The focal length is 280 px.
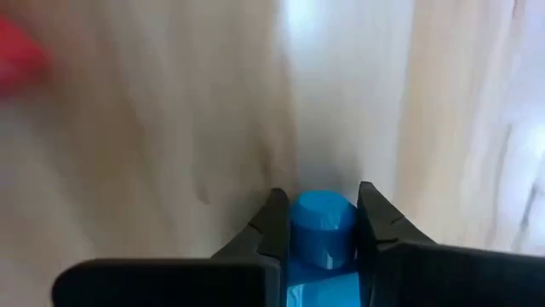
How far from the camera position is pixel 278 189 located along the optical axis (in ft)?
0.344

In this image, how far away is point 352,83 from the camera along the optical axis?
0.103 meters

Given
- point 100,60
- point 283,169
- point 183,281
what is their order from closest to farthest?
point 183,281, point 100,60, point 283,169

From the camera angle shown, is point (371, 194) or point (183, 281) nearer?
point (183, 281)

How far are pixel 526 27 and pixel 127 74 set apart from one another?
0.146m

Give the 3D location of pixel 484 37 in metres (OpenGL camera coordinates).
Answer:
(0.079, 0.044, -0.104)

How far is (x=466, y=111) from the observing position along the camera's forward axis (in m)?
0.115

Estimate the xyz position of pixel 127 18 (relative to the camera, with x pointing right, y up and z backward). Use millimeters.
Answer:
(-46, 42, -84)

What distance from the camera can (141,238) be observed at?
0.115 meters

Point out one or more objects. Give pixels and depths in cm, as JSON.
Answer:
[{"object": "round stud", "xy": [322, 229], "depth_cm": 8.6}]

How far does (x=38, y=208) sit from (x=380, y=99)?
0.447 feet

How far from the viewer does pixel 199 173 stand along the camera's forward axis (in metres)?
0.108

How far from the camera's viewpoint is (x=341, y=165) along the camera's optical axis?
116mm

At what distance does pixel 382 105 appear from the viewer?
108 millimetres

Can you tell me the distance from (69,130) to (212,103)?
5.0cm

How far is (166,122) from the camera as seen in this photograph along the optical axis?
0.098 meters

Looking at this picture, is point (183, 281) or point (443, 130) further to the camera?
point (443, 130)

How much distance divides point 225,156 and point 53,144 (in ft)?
0.194
